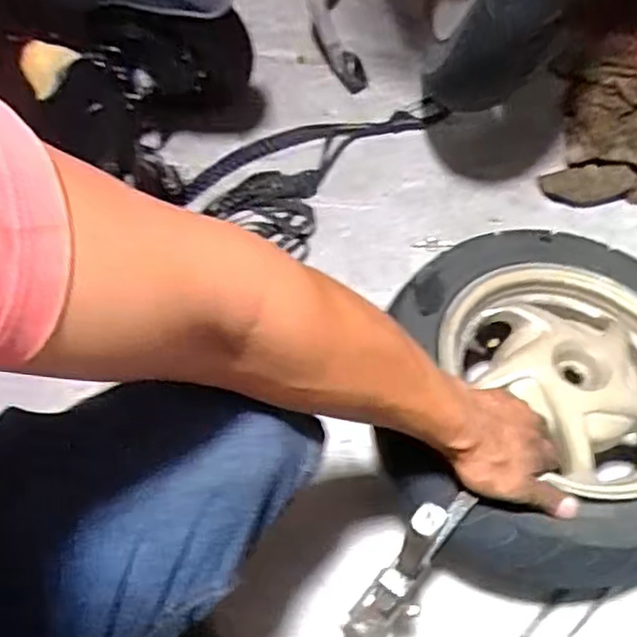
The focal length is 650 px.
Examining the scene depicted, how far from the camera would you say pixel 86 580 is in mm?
394

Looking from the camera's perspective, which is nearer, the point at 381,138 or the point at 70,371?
the point at 70,371

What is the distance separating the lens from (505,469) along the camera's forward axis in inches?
19.64

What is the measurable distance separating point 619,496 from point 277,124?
28.07 inches

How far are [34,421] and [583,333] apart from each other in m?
0.52

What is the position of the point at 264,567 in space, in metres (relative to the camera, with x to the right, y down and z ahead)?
(-0.065, 0.297, 0.744)

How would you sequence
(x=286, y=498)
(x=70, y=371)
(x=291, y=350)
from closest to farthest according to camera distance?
(x=70, y=371) < (x=291, y=350) < (x=286, y=498)

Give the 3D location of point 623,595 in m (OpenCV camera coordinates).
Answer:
(0.333, 0.300, 0.646)

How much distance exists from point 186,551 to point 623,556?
0.36m

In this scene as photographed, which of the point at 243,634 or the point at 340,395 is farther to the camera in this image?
the point at 243,634

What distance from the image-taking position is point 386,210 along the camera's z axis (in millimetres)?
937

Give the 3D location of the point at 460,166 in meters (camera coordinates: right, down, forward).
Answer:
(0.201, -0.202, 0.955)

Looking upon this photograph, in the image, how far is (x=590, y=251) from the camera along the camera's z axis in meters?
0.72

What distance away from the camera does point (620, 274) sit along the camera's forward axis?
709 mm

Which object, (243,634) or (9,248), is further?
(243,634)

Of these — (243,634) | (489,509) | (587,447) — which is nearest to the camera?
(489,509)

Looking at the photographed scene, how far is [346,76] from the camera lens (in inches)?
40.08

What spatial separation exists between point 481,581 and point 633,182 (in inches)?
21.84

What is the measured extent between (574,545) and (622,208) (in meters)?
0.52

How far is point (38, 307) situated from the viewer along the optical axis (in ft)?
0.80

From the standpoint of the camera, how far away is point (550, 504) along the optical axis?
20.79 inches

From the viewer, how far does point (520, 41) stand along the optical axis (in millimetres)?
730

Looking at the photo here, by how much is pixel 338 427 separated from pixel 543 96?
54.3 centimetres
